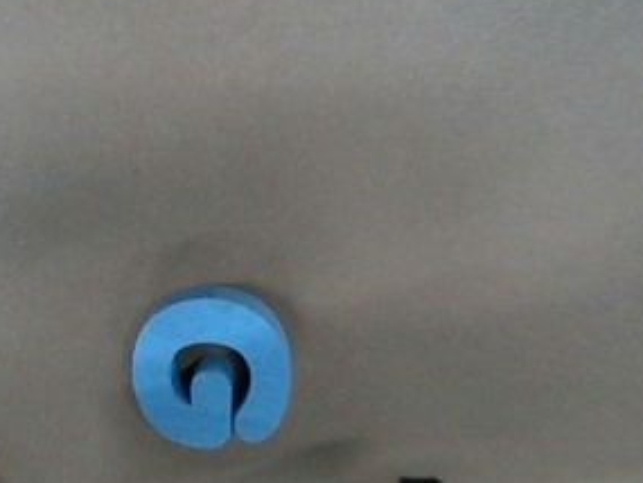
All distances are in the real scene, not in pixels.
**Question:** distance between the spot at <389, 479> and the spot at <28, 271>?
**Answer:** About 85mm

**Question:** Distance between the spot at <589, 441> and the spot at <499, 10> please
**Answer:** About 87mm

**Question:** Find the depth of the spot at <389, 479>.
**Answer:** About 183mm

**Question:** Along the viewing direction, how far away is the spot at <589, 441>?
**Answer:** About 182mm

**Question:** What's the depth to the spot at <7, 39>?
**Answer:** About 161mm

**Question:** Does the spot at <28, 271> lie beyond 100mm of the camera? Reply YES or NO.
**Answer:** YES

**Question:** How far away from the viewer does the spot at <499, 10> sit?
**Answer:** About 161mm

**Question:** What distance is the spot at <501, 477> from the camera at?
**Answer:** About 183mm

